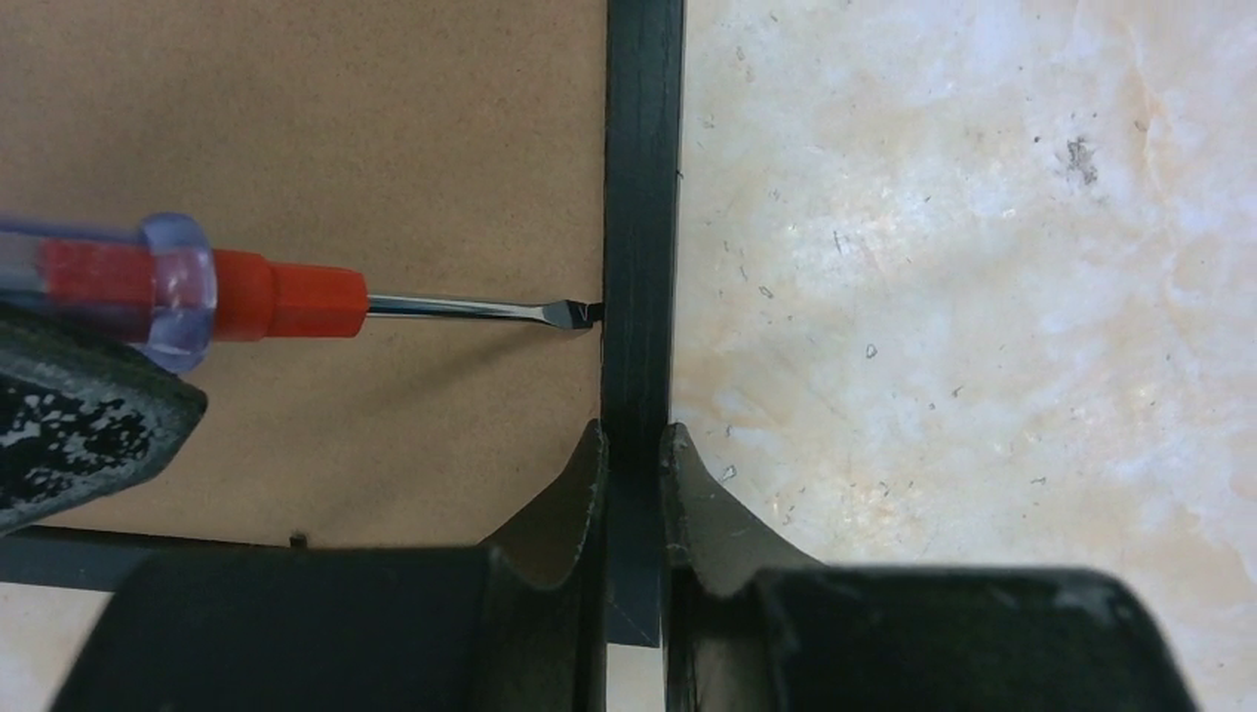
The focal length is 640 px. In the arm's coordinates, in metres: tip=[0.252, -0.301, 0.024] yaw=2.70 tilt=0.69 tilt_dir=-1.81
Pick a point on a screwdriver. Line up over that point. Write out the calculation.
Screwdriver: pixel (172, 295)
Where the gripper would land: (642, 432)
Error right in the image ≈ -0.042 m
Error up in the image ≈ 0.041 m
Image right, in the arm's axes = (cos(yaw), sin(yaw)) = (cos(2.70), sin(2.70)) = (-0.904, 0.427)
Image up, in the arm's axes = (-sin(yaw), cos(yaw)) = (-0.427, -0.904)
Move = error right * image right + error up * image up = -0.042 * (-0.904, 0.427) + 0.041 * (-0.427, -0.904) = (0.020, -0.055) m
New position = tip + move = (0.252, -0.301) + (0.020, -0.055) = (0.272, -0.356) m
Distance to move = sqrt(0.020^2 + (-0.055)^2) = 0.059 m
Already lined up (within 0.02 m)? 0.059 >= 0.02, so no
